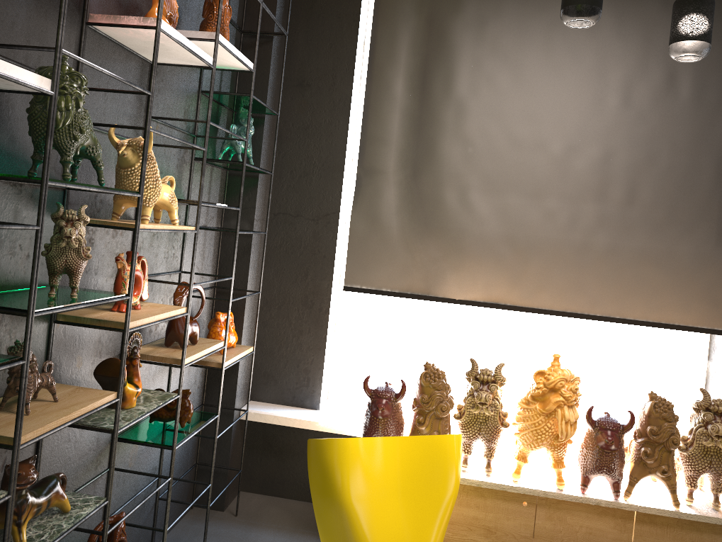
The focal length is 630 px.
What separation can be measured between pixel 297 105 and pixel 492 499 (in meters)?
2.46

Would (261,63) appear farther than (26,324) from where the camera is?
Yes

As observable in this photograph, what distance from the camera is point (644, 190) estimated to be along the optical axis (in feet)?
11.7

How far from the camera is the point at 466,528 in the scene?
318 centimetres

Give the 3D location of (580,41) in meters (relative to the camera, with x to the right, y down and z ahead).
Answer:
(1.28, -1.33, 3.56)

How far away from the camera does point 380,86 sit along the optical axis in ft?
12.2

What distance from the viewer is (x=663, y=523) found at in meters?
3.05

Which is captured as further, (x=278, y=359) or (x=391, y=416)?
(x=278, y=359)

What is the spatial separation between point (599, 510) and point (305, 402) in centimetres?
171

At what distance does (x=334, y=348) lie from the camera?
414 cm

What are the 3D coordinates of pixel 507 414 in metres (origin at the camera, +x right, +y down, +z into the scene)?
(0.73, 0.71, 3.16)

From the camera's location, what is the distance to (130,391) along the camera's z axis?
2.32 m

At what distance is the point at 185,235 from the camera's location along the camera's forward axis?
308 centimetres

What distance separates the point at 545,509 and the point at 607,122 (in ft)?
6.96

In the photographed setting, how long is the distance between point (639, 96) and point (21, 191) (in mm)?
3196

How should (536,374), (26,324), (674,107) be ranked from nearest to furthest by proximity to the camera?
1. (26,324)
2. (536,374)
3. (674,107)

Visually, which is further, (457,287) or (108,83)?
(457,287)

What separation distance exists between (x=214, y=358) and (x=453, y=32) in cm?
230

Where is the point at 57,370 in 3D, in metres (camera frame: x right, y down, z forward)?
(-1.05, 0.34, 2.19)

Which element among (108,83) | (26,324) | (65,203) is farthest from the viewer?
(108,83)

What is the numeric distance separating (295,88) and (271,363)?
170cm

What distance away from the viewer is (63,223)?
5.74 ft

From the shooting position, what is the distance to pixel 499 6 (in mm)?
3599
